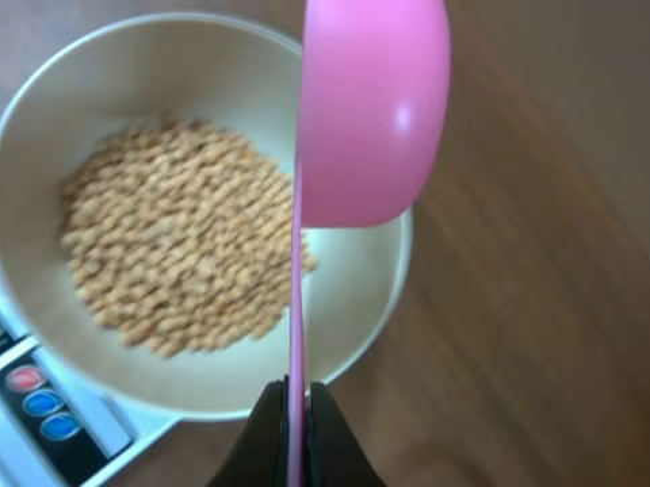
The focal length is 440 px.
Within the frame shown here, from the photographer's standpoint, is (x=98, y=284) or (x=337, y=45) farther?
(x=98, y=284)

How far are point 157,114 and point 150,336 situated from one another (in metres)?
0.112

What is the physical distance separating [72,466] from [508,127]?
403 mm

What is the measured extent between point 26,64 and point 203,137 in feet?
0.429

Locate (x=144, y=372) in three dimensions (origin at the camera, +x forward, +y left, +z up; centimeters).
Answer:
(17.5, 7.4, -5.3)

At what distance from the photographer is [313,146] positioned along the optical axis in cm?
9.4

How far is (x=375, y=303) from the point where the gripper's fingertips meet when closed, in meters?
0.107

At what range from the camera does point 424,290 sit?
0.323 meters

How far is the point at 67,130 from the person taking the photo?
0.597 feet

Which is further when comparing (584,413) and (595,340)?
(595,340)

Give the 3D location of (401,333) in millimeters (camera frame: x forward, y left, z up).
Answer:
(308, -52, -62)

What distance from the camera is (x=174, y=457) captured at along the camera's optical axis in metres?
0.235

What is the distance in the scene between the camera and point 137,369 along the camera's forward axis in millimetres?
175

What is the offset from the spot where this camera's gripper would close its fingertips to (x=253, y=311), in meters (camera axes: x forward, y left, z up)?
(0.129, 0.031, 0.000)

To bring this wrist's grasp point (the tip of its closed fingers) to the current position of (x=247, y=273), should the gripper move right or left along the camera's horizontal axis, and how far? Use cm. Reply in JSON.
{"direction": "left", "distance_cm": 3.3}

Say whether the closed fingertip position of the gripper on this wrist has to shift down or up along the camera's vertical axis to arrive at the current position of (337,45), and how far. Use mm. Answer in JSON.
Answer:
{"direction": "up", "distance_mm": 75}

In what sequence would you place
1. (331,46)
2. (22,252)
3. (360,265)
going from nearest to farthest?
(331,46)
(22,252)
(360,265)

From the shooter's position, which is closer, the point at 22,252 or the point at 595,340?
the point at 22,252

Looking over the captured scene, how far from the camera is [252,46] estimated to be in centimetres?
20.2

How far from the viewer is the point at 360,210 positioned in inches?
4.16

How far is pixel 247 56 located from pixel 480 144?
0.242 metres

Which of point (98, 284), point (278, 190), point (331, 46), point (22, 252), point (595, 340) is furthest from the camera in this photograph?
point (595, 340)

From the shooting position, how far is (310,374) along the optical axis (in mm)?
181

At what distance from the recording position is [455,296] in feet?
1.092

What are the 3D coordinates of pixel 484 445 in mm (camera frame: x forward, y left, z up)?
(312, -110, -141)

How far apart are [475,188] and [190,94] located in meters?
0.243
